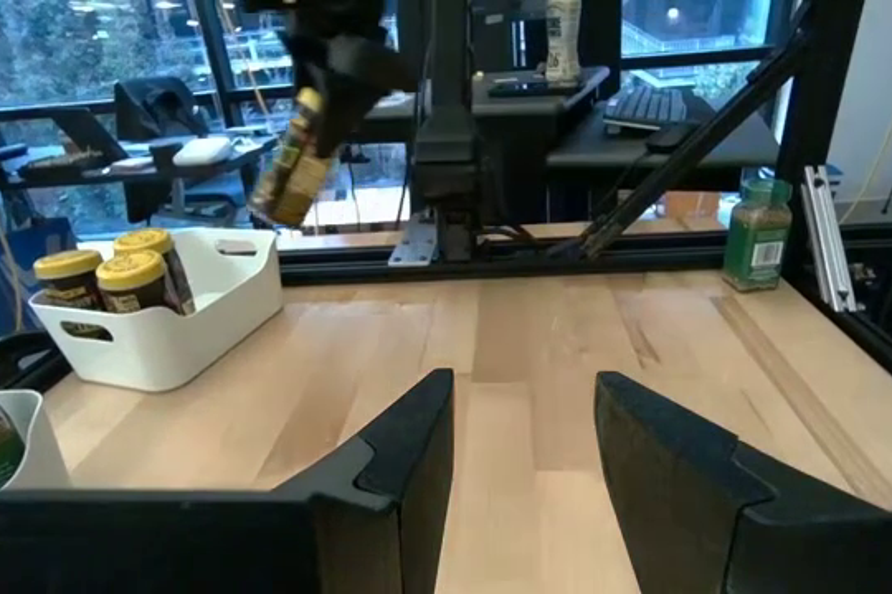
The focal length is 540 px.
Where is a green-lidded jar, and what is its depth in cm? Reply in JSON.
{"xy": [760, 223], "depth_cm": 51.6}
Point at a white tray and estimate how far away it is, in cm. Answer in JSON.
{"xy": [166, 345], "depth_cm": 44.2}
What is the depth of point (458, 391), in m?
0.430
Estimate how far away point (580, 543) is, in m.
0.297
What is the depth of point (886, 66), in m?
2.498
